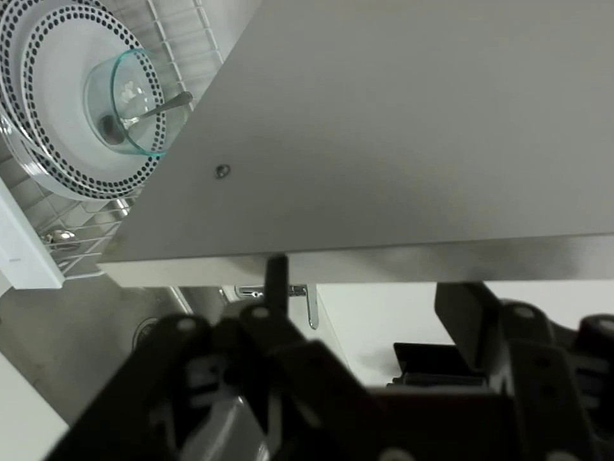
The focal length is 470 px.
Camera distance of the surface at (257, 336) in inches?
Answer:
4.4 inches
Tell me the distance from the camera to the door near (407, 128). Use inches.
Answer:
7.3 inches
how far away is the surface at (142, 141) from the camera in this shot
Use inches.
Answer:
28.7 inches
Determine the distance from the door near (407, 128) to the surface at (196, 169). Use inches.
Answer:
3.8 inches
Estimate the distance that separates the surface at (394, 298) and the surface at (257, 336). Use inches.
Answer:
37.5 inches
